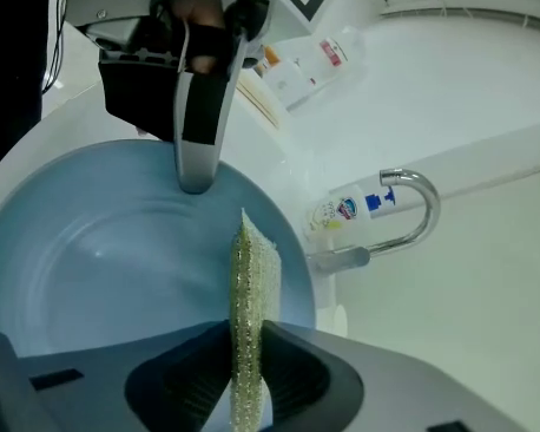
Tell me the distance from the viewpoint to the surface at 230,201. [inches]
Depth: 5.5 inches.
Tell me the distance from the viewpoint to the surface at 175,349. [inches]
Depth: 2.2 inches.
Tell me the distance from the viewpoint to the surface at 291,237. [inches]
Depth: 6.3 inches.
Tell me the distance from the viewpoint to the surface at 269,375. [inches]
Depth: 3.1 inches.
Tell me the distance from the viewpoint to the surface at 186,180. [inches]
Depth: 4.2 inches.
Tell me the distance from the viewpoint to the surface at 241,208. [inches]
Depth: 5.7 inches.
